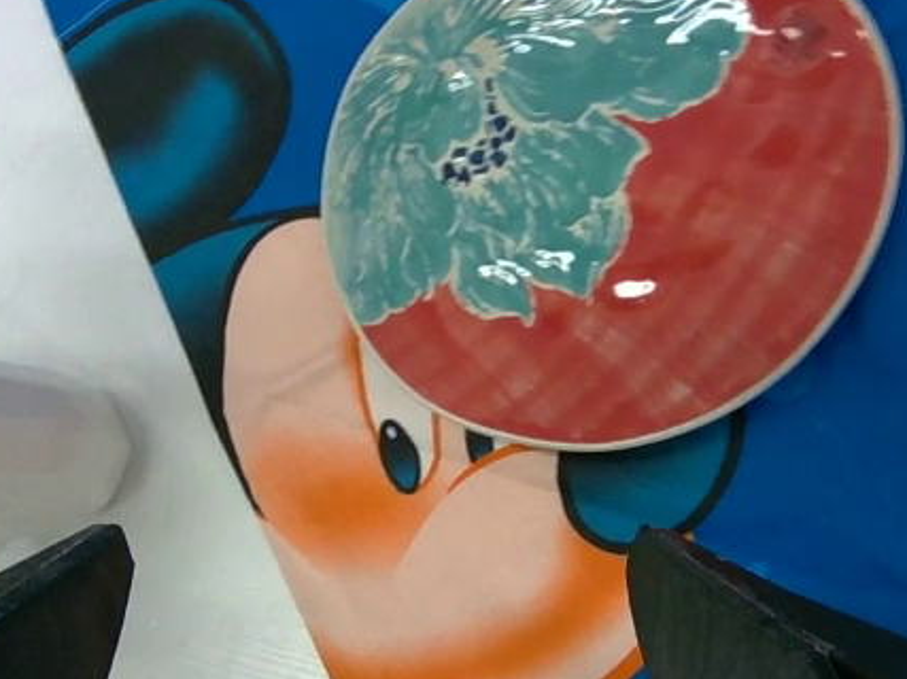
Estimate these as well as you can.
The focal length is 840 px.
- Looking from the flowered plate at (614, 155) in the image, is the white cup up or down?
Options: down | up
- down
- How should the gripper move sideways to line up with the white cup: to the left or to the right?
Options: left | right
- left
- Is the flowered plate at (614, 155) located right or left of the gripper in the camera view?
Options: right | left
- right
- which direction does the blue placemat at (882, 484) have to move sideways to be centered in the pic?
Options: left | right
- left
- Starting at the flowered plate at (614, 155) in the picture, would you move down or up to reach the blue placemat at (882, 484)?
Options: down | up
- down
